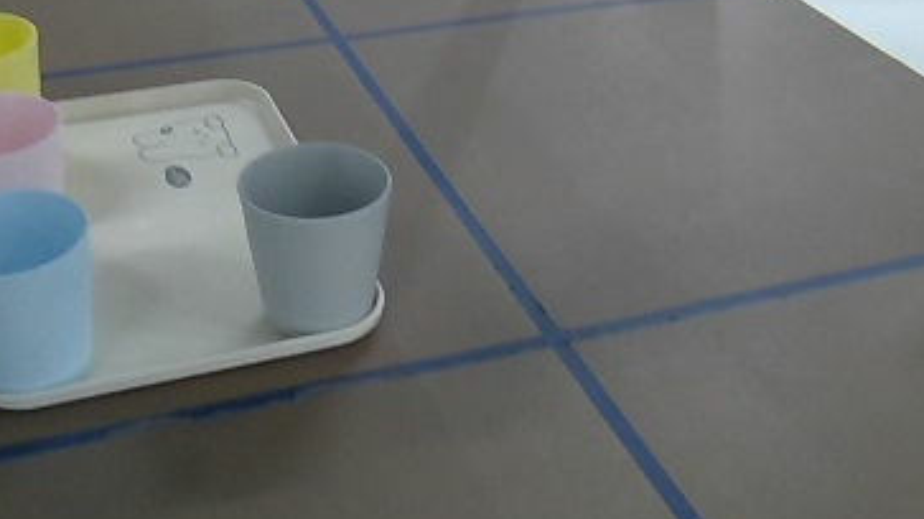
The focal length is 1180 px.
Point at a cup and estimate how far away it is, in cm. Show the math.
Position in the image: (314, 199)
Endpoints: (306, 143), (343, 327)
Size in pixels = sqrt((343 - 306)^2 + (327 - 143)^2) = 188 px
Actual size: about 10.0 cm
Distance = focal length * actual size / size in pixels = 1180 * 10.0 / 188 = 62.8 cm
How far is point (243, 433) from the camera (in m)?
0.573
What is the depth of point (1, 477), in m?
0.546
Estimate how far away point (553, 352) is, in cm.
62.8
